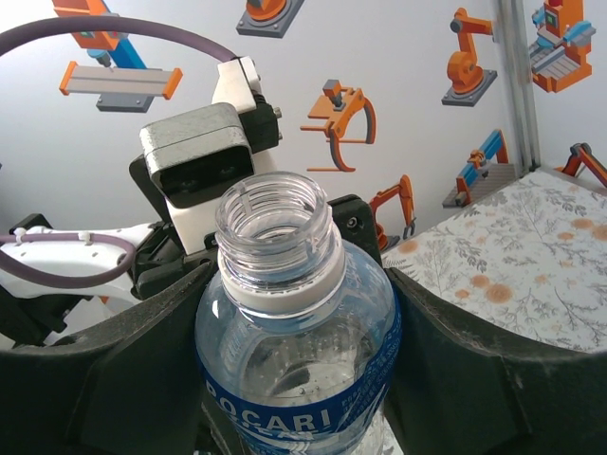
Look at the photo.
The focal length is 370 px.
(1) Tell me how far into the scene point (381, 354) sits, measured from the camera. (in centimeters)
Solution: 10.1
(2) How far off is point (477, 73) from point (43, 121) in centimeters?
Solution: 80.0
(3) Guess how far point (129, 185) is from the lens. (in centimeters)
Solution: 68.2
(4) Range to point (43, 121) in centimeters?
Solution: 60.6
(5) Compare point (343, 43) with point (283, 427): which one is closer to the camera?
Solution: point (283, 427)
